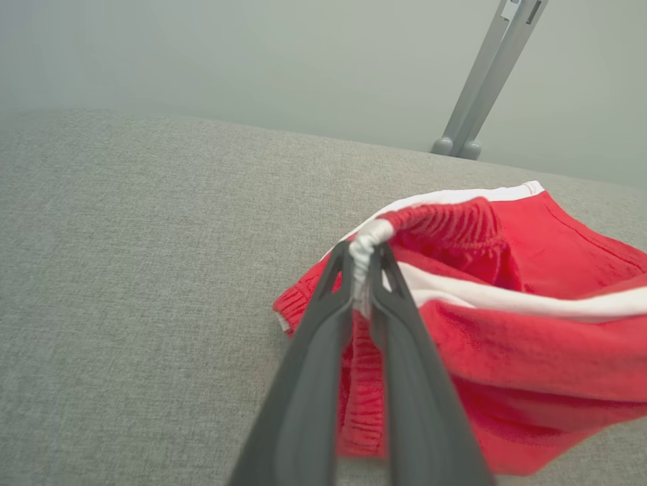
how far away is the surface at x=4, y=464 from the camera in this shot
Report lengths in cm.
14.6 cm

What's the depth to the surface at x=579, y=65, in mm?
525 mm

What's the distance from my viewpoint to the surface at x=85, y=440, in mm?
155 mm

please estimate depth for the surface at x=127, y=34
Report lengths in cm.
52.8 cm

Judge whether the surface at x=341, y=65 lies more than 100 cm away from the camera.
no

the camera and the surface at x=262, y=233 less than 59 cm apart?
yes

